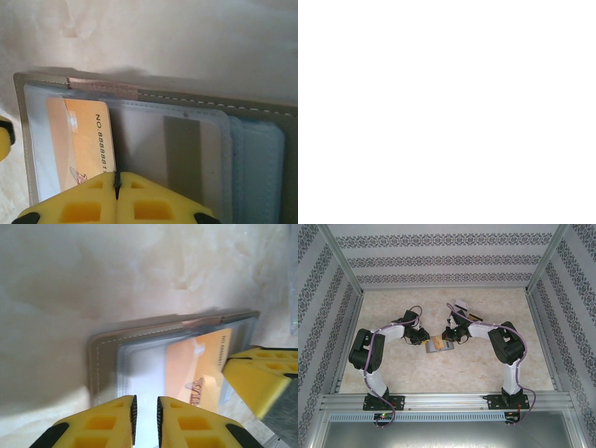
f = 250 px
Input: For this image, determine the depth of the thin gold-yellow plastic card seen at (80, 140). Measure in inches. Format: JSON
Output: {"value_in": 4.3}
Input: How far left/right must the TCP travel to sit in line with the thin gold-yellow plastic card seen at (80, 140), in inches? Format: JSON Positive means right.
Output: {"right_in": -0.7}
